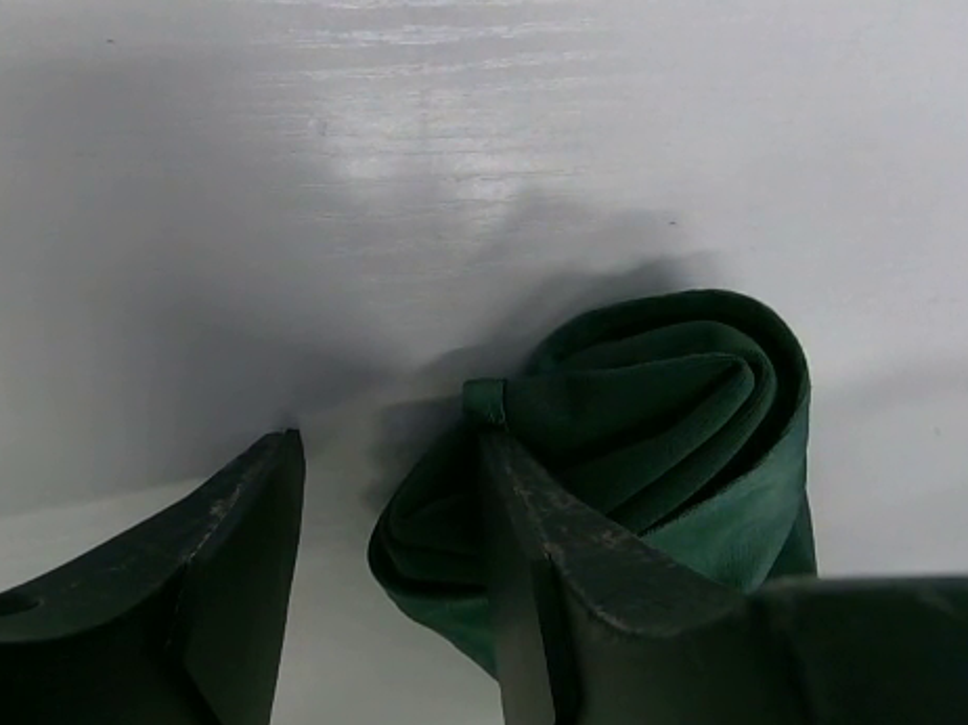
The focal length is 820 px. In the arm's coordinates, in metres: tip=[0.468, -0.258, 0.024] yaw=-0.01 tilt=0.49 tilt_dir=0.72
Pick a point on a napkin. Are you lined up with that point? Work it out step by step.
Napkin: at (665, 428)
Spot straight below the gripper: (373, 422)
Offset right in the picture ≈ 0.049 m
Offset up in the picture ≈ 0.000 m
Picture right, in the arm's axes = (cos(yaw), sin(yaw)) = (cos(-0.01), sin(-0.01)) = (1.000, -0.010)
Picture up, in the arm's axes = (-sin(yaw), cos(yaw)) = (0.010, 1.000)
Move = offset right × picture right + offset up × picture up = 0.049 × (1.000, -0.010) + 0.000 × (0.010, 1.000) = (0.049, 0.000) m
Target = tip + move = (0.468, -0.258) + (0.049, 0.000) = (0.517, -0.258) m
Distance to move = √(0.049² + 0.000²) = 0.049 m
Lined up (within 0.02 m)? 0.049 ≥ 0.02, so no
